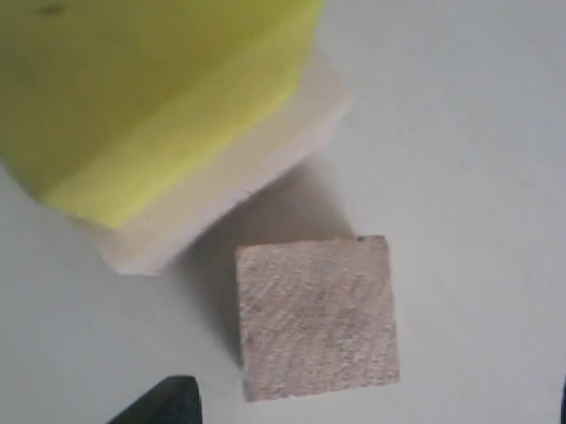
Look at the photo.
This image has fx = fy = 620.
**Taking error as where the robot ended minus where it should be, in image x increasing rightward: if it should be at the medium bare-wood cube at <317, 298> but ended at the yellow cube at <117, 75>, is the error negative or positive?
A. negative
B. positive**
A.

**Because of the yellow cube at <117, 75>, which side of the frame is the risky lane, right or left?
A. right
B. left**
B.

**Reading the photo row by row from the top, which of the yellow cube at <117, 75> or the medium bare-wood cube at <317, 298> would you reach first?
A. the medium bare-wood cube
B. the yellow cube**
B.

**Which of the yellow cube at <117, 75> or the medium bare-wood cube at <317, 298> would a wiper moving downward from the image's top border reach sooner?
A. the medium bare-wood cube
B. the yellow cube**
B.

